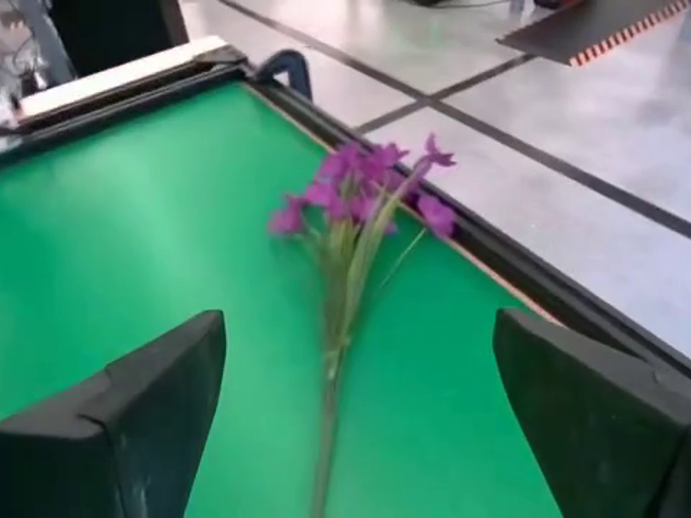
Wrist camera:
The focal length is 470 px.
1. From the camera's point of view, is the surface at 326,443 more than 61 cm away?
Nope.
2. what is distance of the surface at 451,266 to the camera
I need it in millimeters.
355 mm.
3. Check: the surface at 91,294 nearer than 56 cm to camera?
Yep.
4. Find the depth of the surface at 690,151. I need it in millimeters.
1734 mm.
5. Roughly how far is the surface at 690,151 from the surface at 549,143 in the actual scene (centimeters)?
45.8 cm.
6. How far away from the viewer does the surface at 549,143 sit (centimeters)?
183.5 cm.
